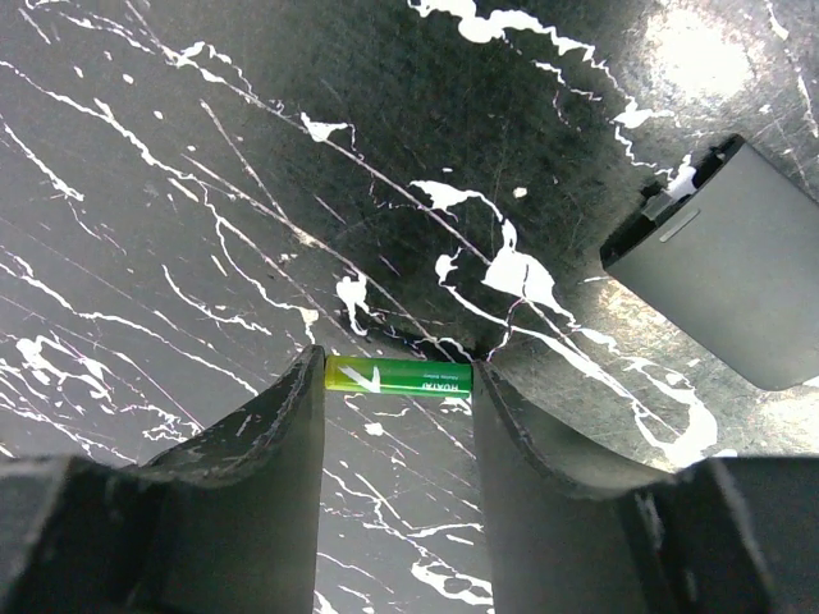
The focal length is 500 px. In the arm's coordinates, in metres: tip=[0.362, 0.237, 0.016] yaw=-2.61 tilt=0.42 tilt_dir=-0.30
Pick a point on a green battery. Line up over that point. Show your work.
Green battery: at (385, 376)
Going straight down, the gripper lands at: (408, 377)
Gap right in the image ≈ -0.005 m
Gap up in the image ≈ 0.004 m
Image right, in the arm's axes = (cos(yaw), sin(yaw)) = (cos(-2.61), sin(-2.61)) = (-0.862, -0.507)
Image up, in the arm's axes = (-sin(yaw), cos(yaw)) = (0.507, -0.862)
Move = gap right * image right + gap up * image up = -0.005 * (-0.862, -0.507) + 0.004 * (0.507, -0.862) = (0.006, -0.001) m
Target = tip + move = (0.362, 0.237) + (0.006, -0.001) = (0.368, 0.236) m
Length of the move = sqrt(0.006^2 + (-0.001)^2) = 0.006 m
Lined up already (within 0.02 m)? 0.006 < 0.02, so yes
